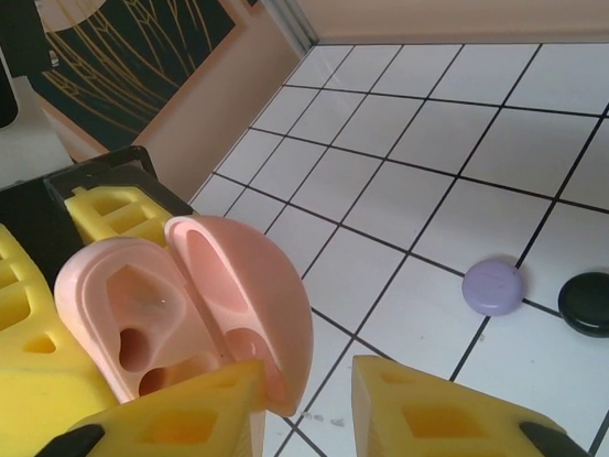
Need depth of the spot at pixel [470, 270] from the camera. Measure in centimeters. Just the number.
37.9
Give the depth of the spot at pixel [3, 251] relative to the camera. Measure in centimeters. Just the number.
10.7
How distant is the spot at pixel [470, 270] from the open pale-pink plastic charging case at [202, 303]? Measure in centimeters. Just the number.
33.2
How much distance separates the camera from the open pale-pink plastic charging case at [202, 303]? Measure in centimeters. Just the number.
9.2
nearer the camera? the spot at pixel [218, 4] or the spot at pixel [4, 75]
spot at pixel [4, 75]
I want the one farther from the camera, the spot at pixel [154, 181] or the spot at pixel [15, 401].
spot at pixel [154, 181]
